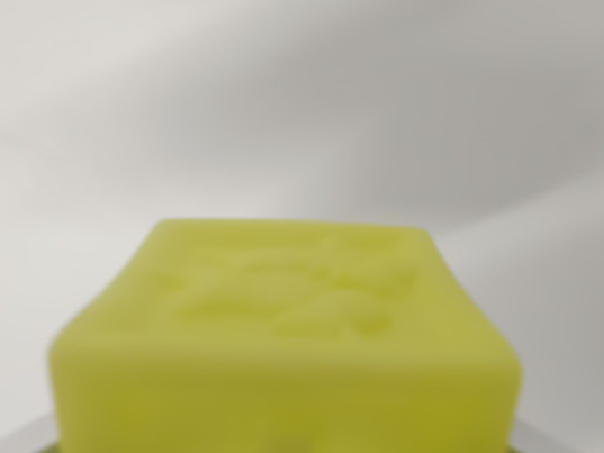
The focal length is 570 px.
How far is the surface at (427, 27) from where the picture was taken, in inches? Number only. 7.7
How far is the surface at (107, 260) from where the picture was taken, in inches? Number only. 8.6
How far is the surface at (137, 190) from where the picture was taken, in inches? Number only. 8.3
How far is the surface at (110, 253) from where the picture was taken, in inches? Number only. 8.6
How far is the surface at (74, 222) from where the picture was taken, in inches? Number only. 8.4
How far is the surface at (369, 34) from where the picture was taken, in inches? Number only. 7.7
